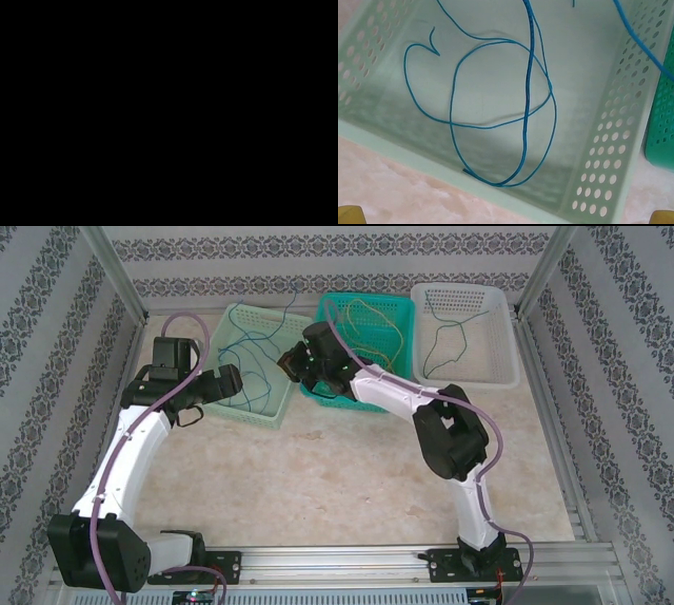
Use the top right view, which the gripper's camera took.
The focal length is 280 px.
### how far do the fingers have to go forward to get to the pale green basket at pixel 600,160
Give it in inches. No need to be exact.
Estimated 7 in.

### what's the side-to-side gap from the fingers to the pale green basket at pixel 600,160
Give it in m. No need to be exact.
For the pale green basket at pixel 600,160: 0.09 m to the right.

